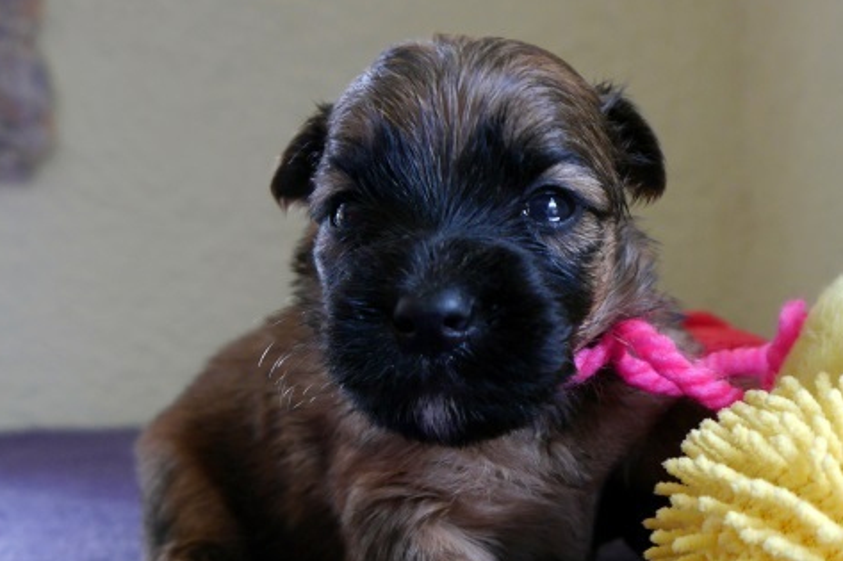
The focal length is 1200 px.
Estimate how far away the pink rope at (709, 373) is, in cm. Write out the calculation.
Opposite edges: (572, 376), (790, 350)
Physical size ≈ 4.8 cm
Size in pixels = √((790 − 572)² + (376 − 350)²) = 220 px
Distance from the camera = focal length × physical size ÷ size in pixels = 1200 × 4.8 ÷ 220 = 26.2 cm
